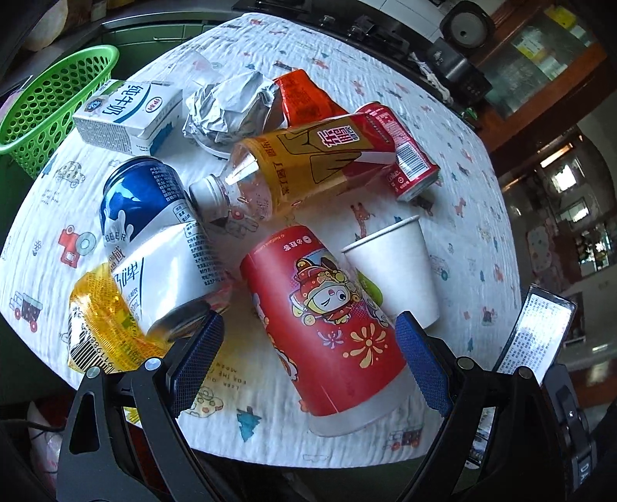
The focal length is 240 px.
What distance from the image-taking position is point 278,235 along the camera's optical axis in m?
0.138

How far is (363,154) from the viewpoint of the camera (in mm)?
179

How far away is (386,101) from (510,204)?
397.1 cm

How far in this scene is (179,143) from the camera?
188 mm

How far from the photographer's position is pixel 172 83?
209mm

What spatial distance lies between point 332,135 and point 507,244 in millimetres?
461

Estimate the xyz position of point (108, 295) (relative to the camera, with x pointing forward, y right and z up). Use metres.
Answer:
(0.122, -0.144, -0.033)

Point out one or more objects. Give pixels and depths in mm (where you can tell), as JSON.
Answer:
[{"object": "milk carton", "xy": [127, 116], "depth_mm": 133}, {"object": "yellow wrapper", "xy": [96, 328]}, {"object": "orange-labelled bottle", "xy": [301, 166], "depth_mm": 151}, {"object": "red cartoon-printed can", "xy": [328, 332], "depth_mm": 113}, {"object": "white paper cup", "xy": [397, 270], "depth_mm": 162}, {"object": "blue-and-white beer can", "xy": [162, 239], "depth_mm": 105}]

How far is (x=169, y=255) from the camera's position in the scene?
103 millimetres

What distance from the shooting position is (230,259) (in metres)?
0.174

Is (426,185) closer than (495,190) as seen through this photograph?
Yes

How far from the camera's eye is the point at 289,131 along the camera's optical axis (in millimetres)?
156

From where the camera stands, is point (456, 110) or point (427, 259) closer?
point (427, 259)

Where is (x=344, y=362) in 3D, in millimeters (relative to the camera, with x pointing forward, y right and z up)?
(107, 17, -55)

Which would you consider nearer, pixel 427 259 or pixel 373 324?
pixel 373 324

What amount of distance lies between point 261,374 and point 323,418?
64 mm

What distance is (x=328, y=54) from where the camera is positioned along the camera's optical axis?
373mm

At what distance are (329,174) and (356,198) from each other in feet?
0.274
